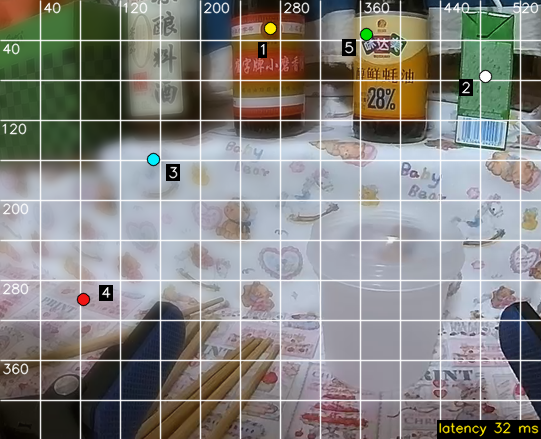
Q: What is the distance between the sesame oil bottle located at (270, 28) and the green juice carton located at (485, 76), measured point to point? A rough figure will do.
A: Roughly 17 cm
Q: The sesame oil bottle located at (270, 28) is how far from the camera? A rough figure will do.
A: Roughly 27 cm
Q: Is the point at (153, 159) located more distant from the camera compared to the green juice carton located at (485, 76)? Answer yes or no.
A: Yes
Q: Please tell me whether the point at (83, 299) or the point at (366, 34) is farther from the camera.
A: The point at (83, 299)
